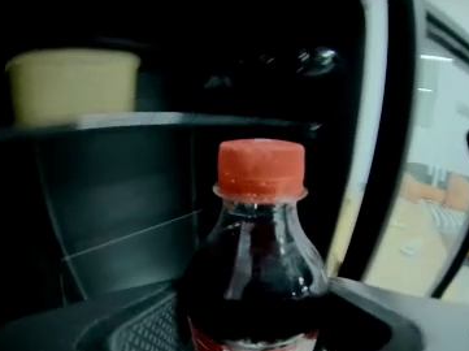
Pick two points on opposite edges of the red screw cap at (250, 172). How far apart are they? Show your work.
Actual span ≈ 4.0 cm
Edges: (217, 172), (304, 172)
Span in pixels = 304 - 217 = 87 px
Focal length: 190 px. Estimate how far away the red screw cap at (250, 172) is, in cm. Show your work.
Distance from the camera = focal length · actual span / span in pixels = 190 · 4.0 / 87 = 8.7 cm
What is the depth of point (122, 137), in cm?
31.3
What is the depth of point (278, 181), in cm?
8.0
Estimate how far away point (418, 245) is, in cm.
75.5
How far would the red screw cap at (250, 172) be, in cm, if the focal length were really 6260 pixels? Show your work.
Distance from the camera = focal length · actual span / span in pixels = 6260 · 4.0 / 87 = 287.8 cm
